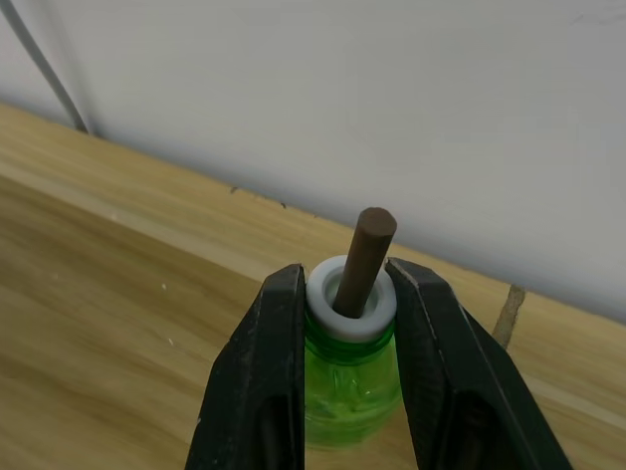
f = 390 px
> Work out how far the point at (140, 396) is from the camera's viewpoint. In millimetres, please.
184 mm
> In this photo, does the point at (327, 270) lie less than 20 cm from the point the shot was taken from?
yes
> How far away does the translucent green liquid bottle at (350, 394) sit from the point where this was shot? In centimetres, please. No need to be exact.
9 cm
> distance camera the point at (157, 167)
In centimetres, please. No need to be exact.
27 cm
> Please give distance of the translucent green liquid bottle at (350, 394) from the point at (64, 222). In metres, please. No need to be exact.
0.23 m
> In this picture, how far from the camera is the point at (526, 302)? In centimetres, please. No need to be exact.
22 cm
